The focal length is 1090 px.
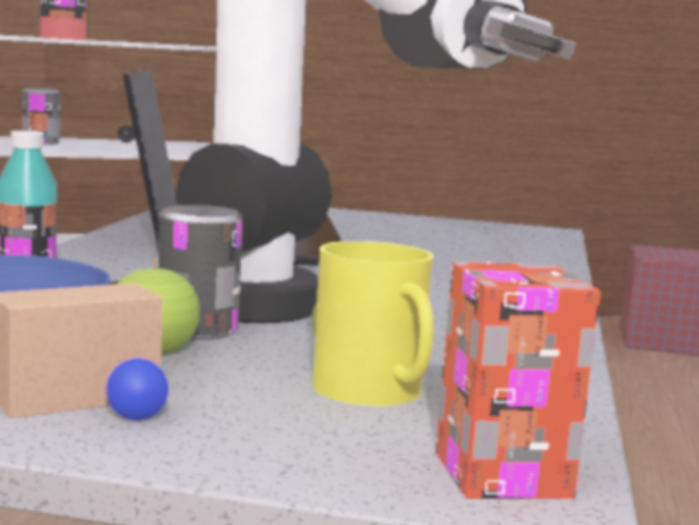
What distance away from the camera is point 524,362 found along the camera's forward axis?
634mm

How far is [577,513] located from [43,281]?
22.22 inches

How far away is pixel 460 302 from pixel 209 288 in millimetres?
328

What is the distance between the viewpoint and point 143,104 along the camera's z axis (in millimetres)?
1356

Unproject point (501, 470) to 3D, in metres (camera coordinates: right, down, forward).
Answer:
(0.090, 0.124, 0.646)

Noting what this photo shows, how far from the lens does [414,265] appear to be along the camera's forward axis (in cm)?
79.5

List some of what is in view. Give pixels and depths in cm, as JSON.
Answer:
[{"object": "box", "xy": [68, 345], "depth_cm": 73.6}, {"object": "bottle", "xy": [26, 200], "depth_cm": 101.0}, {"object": "ball", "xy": [136, 389], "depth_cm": 71.6}]

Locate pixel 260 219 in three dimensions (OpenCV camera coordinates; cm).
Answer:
(-8.1, -3.9, 99.2)

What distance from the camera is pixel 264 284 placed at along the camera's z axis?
102.7cm

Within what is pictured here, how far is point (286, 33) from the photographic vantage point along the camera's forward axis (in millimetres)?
1004

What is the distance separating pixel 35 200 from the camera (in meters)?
1.014

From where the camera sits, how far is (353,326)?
31.35 inches

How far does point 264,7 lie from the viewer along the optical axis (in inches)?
39.01
